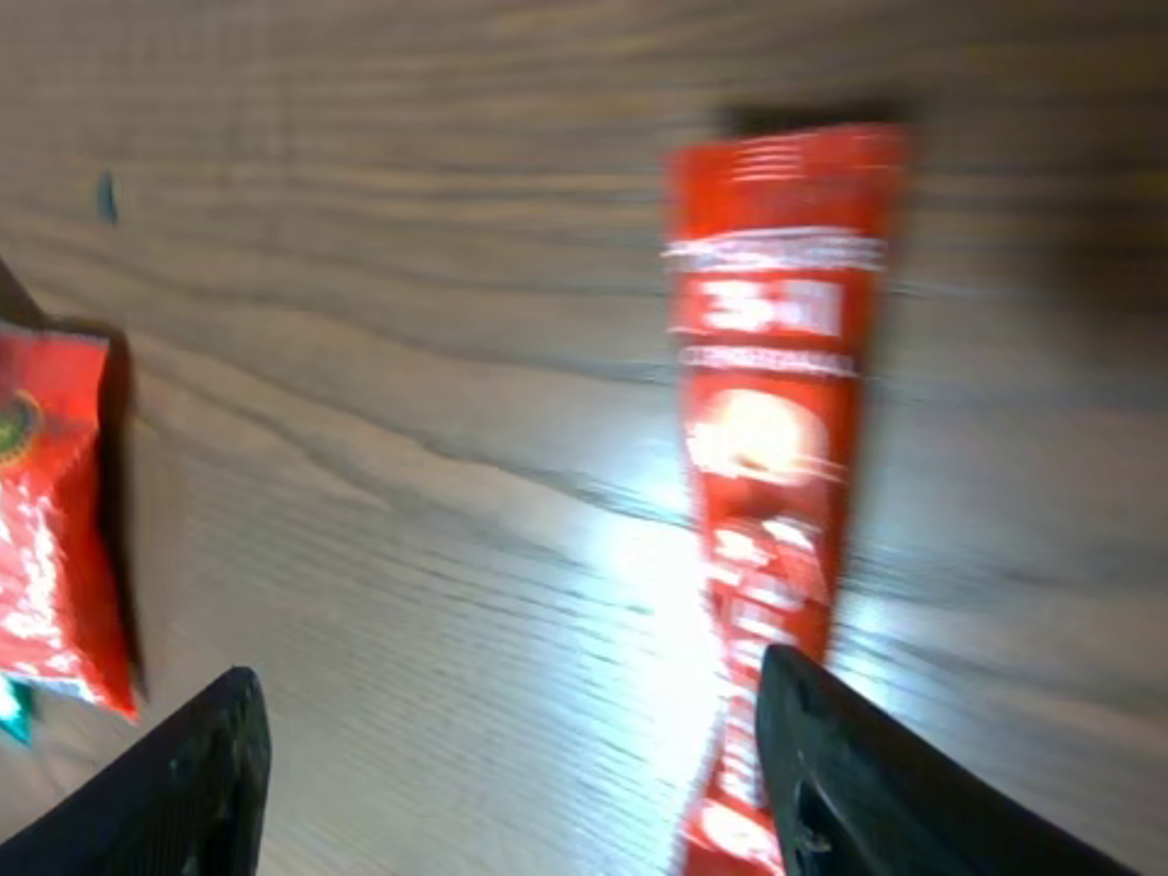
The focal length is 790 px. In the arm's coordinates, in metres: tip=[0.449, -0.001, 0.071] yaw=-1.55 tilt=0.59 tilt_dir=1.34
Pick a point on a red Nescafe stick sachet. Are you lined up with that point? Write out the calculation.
Red Nescafe stick sachet: at (782, 198)
Where the gripper would land: (694, 530)
Offset right in the image ≈ 0.010 m
Offset up in the image ≈ 0.061 m
Image right, in the arm's axes = (cos(yaw), sin(yaw)) = (cos(-1.55), sin(-1.55)) = (0.021, -1.000)
Image up, in the arm's axes = (-sin(yaw), cos(yaw)) = (1.000, 0.021)
Move = offset right × image right + offset up × image up = 0.010 × (0.021, -1.000) + 0.061 × (1.000, 0.021) = (0.061, -0.009) m
Target = tip + move = (0.449, -0.001) + (0.061, -0.009) = (0.510, -0.010) m
Length of the move = √(0.061² + (-0.009)²) = 0.062 m
Lined up (within 0.02 m)? 0.062 ≥ 0.02, so no
